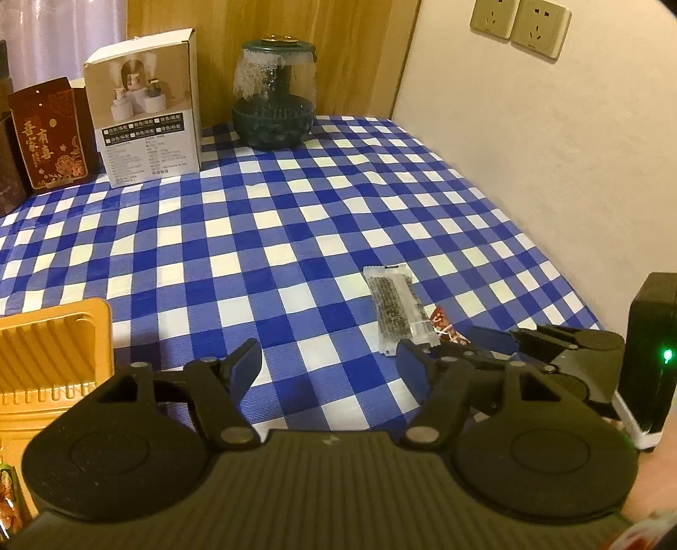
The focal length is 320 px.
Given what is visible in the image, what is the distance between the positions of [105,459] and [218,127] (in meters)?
0.537

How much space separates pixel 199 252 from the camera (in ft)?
0.963

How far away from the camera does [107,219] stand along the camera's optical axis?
0.307 m

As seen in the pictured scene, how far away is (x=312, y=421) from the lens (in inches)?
7.96

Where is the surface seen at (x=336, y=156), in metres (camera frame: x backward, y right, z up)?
(-0.461, 0.011, 0.169)

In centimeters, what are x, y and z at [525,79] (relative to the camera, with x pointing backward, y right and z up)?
(-32.4, 27.9, 26.7)

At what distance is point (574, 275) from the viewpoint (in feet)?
1.104

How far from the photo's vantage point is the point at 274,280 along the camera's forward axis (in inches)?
11.20

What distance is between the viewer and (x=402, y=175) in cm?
45.2

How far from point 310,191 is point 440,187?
203 mm

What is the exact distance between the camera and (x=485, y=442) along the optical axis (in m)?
0.053

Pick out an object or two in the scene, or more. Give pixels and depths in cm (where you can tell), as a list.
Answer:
- dark green glass jar (275, 97)
- cream wall (550, 169): 33.7 cm
- yellow ribbed tray (51, 351)
- red gift box (51, 136)
- white product box (148, 110): 29.6 cm
- red candy (444, 326): 26.7 cm

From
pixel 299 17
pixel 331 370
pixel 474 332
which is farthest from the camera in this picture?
pixel 299 17

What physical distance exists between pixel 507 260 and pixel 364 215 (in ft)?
0.631

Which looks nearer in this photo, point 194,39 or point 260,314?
point 260,314

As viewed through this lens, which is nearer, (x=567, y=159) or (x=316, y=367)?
(x=316, y=367)

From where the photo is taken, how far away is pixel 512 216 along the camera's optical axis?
42.0 centimetres

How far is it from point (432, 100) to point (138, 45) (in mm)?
494
